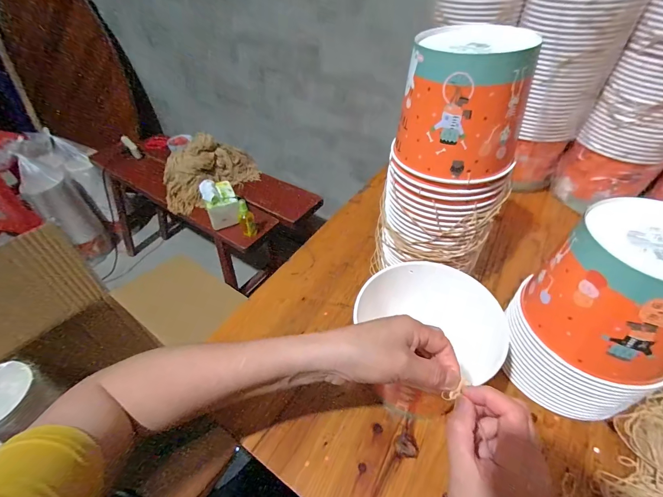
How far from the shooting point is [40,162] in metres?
1.280

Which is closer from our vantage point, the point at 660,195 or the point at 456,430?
the point at 456,430

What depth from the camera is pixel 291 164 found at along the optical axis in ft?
4.411

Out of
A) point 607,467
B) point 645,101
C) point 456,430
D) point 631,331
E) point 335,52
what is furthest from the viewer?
point 335,52

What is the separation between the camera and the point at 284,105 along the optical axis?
1.185 metres

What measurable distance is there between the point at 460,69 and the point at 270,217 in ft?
2.408

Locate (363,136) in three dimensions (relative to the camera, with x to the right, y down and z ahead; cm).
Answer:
(10.5, -36.6, 102.9)

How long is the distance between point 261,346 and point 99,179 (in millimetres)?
1424

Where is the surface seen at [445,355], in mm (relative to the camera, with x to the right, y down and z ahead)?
(104, 97, 286)

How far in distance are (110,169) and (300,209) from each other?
0.880 meters

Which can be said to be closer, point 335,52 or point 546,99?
point 546,99

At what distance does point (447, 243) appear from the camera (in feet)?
1.472

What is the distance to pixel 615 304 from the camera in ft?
0.948

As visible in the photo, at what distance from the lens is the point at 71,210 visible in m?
1.451

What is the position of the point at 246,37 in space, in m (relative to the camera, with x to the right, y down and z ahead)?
(-0.295, -0.735, 1.100)

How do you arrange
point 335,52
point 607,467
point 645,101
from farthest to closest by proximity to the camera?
1. point 335,52
2. point 645,101
3. point 607,467

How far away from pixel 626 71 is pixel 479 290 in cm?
48.8

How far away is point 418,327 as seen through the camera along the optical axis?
0.914 ft

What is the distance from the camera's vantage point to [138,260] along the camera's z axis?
158.5 centimetres

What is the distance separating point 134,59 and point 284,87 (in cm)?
70.9

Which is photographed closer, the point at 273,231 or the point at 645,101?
the point at 645,101

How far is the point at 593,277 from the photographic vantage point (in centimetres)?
29.9

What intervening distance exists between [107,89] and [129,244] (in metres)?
0.680
